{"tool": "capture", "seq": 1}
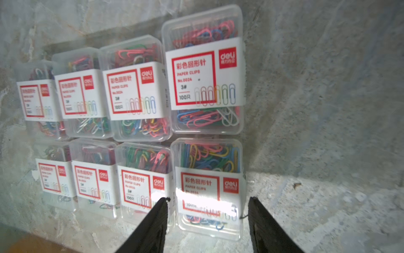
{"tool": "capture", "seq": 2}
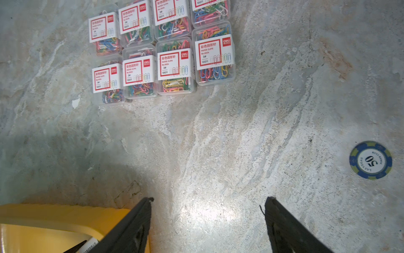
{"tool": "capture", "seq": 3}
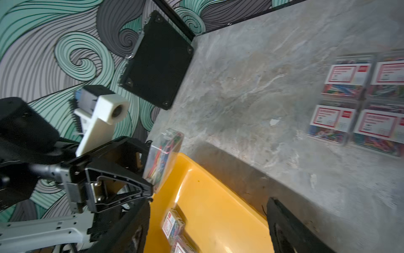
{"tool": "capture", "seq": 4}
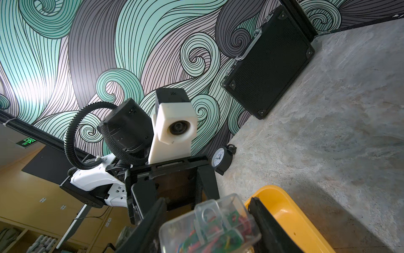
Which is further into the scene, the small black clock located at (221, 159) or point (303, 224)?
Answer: The small black clock located at (221, 159)
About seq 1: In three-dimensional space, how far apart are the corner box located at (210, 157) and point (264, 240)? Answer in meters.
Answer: Approximately 0.050m
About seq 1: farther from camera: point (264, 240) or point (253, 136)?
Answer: Point (253, 136)
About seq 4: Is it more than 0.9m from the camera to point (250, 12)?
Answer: No
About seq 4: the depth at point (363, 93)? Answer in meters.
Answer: Approximately 0.324m
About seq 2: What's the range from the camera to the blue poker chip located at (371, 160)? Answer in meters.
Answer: Approximately 0.167m
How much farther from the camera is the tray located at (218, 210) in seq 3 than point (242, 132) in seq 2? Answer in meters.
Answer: 0.119m
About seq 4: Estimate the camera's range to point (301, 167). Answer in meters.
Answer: Approximately 0.349m
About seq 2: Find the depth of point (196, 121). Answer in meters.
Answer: Approximately 0.210m
